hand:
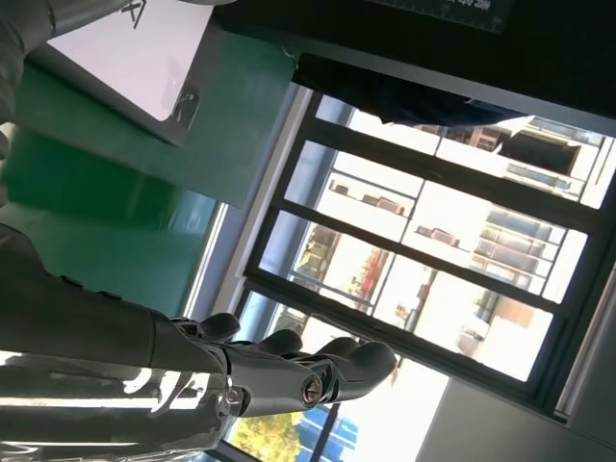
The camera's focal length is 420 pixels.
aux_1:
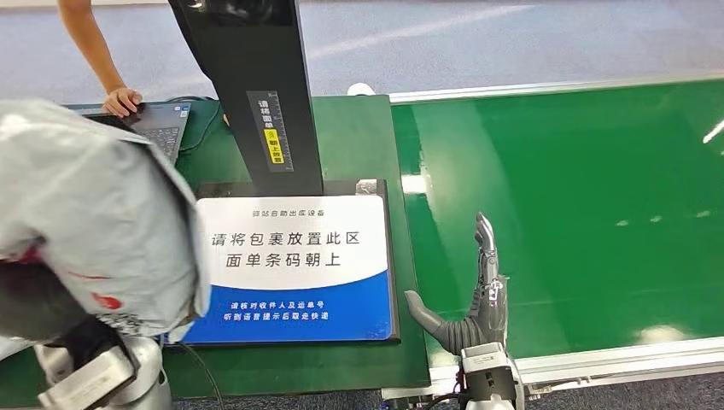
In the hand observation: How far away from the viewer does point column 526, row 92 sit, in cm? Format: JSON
{"result_cm": 35.3}
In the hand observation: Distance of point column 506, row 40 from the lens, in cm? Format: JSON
{"result_cm": 36.0}
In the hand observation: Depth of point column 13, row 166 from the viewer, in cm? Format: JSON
{"result_cm": 34.5}
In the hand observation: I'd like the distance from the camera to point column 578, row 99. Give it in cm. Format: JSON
{"result_cm": 34.4}
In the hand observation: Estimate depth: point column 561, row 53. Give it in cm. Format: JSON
{"result_cm": 34.9}
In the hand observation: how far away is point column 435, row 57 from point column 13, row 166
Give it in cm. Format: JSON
{"result_cm": 38.3}
